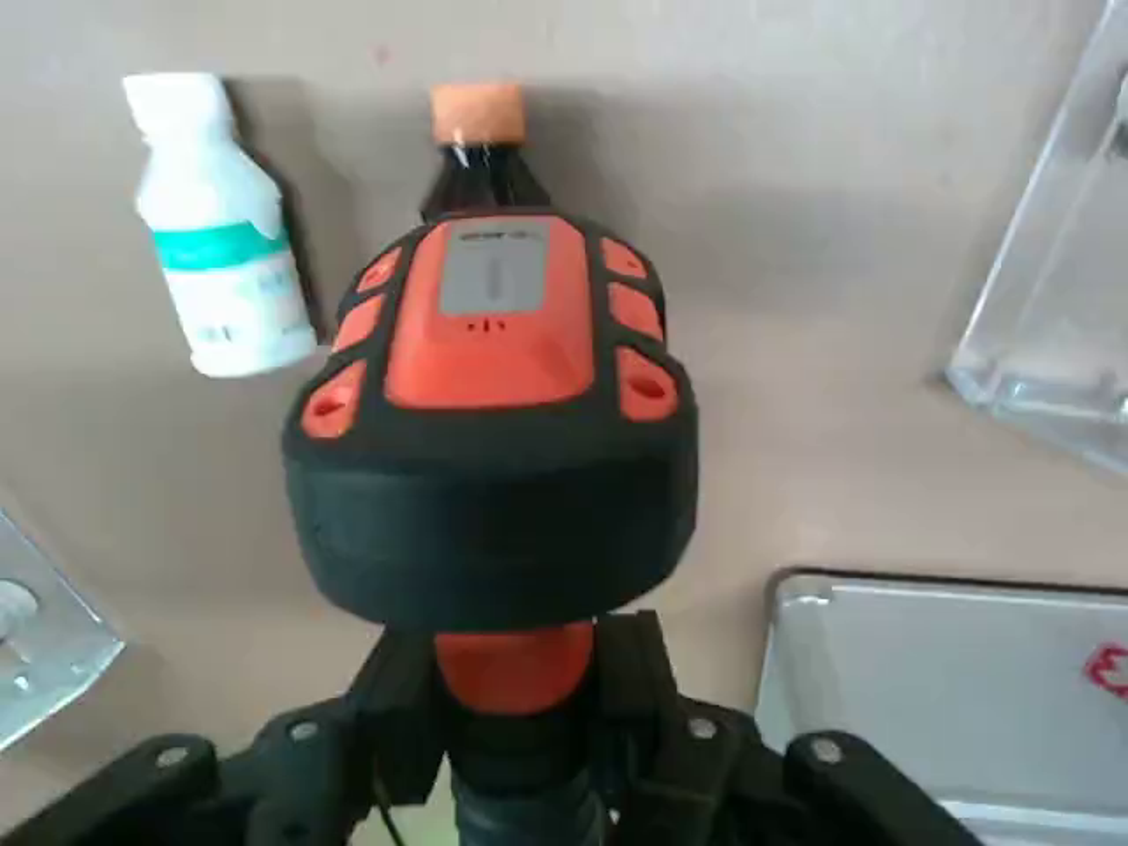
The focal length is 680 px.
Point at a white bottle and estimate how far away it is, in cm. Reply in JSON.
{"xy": [214, 230], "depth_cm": 22.5}
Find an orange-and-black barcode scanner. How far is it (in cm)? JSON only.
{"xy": [492, 423], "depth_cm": 8.0}
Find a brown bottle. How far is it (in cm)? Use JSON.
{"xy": [478, 117], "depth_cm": 20.4}
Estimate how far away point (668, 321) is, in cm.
26.4
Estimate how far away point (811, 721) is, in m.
0.24
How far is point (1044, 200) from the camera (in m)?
0.23
